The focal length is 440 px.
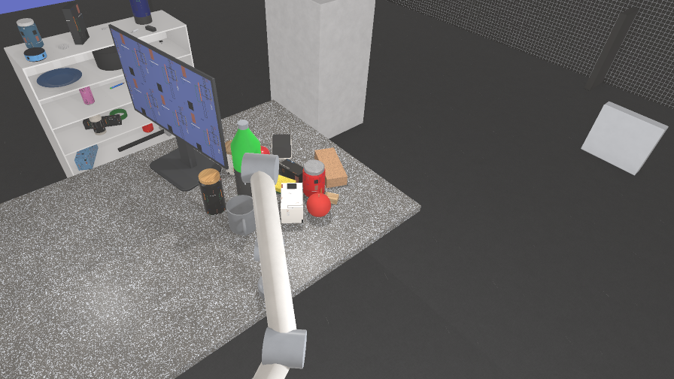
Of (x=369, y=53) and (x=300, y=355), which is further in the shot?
(x=369, y=53)

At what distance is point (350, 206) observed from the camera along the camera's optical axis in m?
1.464

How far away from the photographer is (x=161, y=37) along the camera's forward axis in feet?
8.469

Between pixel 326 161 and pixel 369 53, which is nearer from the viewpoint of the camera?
pixel 326 161

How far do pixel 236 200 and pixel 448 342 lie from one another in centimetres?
119.3

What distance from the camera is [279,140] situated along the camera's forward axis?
67.08 inches

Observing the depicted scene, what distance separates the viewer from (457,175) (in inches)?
110.63

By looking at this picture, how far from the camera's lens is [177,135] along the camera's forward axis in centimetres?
146.8

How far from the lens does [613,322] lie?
205.9cm

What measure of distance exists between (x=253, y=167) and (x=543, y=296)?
1.838 meters

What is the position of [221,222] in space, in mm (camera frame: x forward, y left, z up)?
(1384, 367, -104)

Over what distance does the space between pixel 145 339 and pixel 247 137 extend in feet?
1.952

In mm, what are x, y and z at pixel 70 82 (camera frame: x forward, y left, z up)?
(2158, 1323, 532)

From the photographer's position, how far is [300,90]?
9.384 ft

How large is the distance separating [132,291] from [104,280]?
0.303ft

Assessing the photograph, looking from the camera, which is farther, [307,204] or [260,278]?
[307,204]

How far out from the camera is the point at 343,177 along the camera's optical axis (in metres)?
1.513
